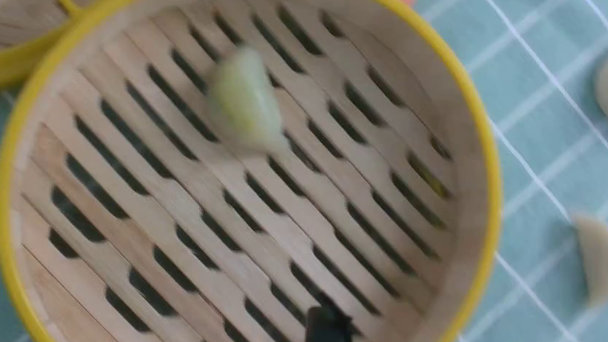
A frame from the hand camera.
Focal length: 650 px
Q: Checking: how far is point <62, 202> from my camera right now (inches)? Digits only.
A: 12
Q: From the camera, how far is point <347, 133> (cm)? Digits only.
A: 33
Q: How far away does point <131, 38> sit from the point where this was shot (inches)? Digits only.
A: 12
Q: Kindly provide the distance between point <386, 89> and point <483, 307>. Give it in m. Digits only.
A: 0.14
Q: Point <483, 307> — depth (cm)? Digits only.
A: 38
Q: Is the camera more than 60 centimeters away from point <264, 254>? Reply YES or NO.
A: NO
